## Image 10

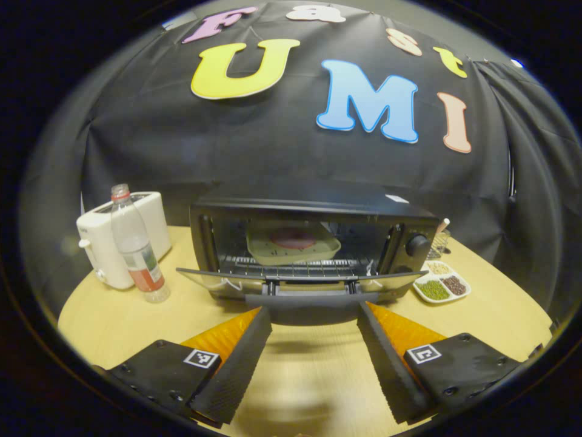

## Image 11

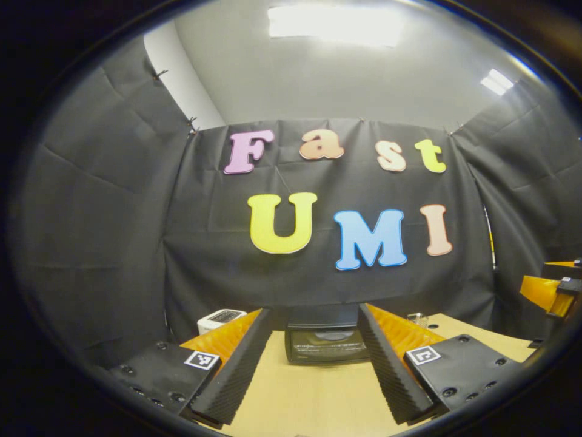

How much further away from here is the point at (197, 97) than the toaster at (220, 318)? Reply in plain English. The gap is 1.188 m.
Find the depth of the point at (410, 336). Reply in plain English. Somewhere near 0.077 m.
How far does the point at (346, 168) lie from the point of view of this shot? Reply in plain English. The camera is 1.027 m from the point at (346, 168).
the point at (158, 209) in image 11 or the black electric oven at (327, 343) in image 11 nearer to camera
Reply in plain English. The black electric oven at (327, 343) in image 11, by the look of it.
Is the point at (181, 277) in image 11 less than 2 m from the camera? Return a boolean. True
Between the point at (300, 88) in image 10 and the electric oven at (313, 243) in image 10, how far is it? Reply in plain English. Best guess: 0.506 m.
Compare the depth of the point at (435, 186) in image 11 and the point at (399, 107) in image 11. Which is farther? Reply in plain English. The point at (399, 107) in image 11.
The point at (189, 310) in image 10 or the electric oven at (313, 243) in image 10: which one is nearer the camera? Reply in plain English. The point at (189, 310) in image 10 sits closer.
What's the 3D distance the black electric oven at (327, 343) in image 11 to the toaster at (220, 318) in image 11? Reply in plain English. Somewhere around 0.421 m.
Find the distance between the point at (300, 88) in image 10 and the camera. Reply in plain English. I'd say 0.461 m.
